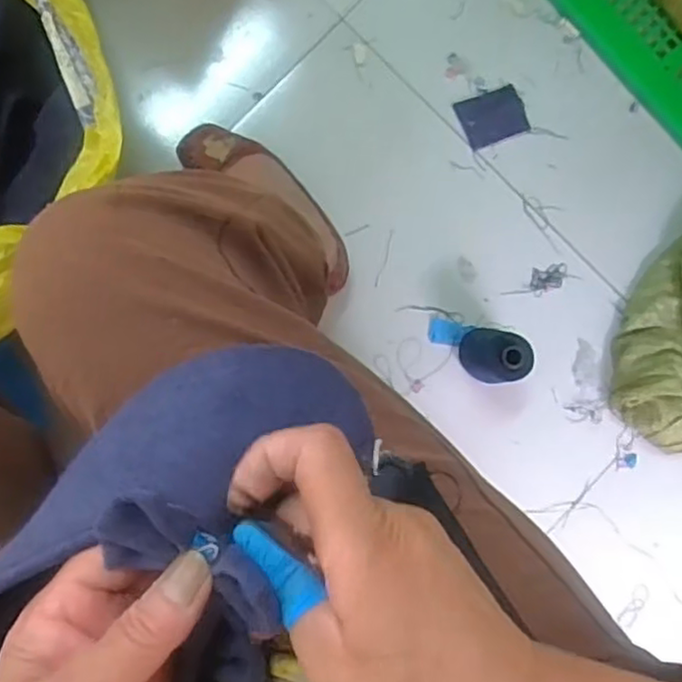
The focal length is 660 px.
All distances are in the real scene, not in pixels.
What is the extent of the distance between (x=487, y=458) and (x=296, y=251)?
1.554 ft

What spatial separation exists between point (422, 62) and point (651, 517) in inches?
24.64

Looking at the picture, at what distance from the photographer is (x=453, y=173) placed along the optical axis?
0.816 metres

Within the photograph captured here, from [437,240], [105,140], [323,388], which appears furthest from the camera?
[437,240]

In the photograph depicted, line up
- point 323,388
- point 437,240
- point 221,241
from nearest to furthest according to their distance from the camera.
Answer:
1. point 323,388
2. point 221,241
3. point 437,240

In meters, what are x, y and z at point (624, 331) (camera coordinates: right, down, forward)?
(0.345, -0.012, 0.809)

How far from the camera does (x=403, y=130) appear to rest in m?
0.819

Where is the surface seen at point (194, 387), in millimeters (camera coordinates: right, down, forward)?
(-57, 18, 259)

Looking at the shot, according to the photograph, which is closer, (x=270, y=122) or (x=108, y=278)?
(x=108, y=278)

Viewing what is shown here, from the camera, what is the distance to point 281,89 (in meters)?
0.802

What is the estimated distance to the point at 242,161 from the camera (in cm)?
74.5

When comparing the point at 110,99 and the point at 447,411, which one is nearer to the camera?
the point at 110,99

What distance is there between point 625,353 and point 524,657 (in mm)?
656

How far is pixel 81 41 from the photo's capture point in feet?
1.621

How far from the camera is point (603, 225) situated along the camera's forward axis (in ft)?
2.679

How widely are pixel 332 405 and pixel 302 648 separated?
86mm

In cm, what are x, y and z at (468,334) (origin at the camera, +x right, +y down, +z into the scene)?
(15.1, -0.8, 79.0)

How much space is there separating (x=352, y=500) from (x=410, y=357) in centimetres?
58.3

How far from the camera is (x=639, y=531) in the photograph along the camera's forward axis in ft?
2.682

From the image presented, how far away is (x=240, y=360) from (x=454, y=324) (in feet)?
1.863

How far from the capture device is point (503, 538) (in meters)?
0.327

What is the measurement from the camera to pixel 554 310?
0.806m

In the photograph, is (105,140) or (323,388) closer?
(323,388)
